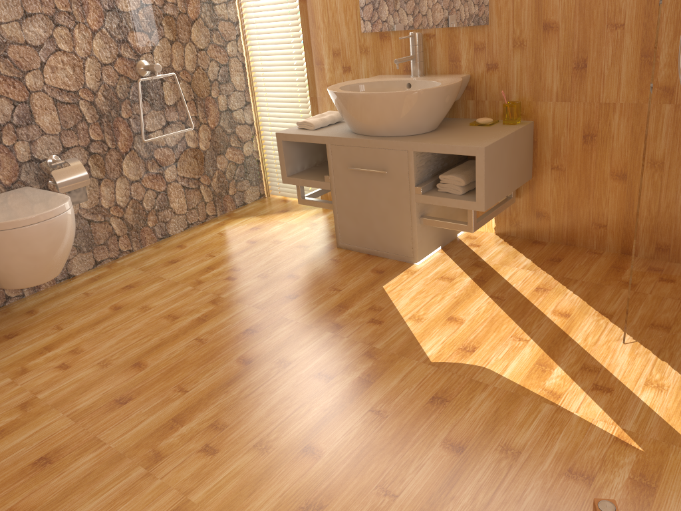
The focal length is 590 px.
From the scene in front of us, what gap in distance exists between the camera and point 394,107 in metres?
2.50

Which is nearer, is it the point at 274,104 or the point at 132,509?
the point at 132,509

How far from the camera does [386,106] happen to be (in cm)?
250

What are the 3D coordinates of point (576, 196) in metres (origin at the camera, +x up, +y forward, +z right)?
(0.26, 2.64, 1.06)

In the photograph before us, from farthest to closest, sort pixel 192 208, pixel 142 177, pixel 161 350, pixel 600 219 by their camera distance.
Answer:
pixel 192 208, pixel 142 177, pixel 600 219, pixel 161 350

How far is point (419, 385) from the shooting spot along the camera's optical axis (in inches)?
73.9

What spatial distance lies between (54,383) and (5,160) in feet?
3.65

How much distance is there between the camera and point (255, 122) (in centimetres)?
371

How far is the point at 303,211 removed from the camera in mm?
3583

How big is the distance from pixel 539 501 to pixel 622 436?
0.34 m

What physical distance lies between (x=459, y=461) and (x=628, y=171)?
5.11ft

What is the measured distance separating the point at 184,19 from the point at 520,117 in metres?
1.85

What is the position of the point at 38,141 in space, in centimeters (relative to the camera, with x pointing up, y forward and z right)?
(52, 270, -138)

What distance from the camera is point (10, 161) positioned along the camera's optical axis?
2614mm

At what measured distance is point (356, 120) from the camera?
265 centimetres

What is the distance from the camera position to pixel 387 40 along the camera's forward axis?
2949 mm

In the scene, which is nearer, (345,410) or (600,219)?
(345,410)

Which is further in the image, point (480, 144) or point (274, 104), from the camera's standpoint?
point (274, 104)

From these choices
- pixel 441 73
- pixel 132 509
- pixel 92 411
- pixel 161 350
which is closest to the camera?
pixel 132 509

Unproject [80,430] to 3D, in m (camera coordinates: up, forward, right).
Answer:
(-0.54, 1.83, -0.81)

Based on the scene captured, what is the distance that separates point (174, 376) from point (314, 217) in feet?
5.26

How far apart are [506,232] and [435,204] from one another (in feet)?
1.93

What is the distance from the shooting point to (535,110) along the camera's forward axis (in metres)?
2.62
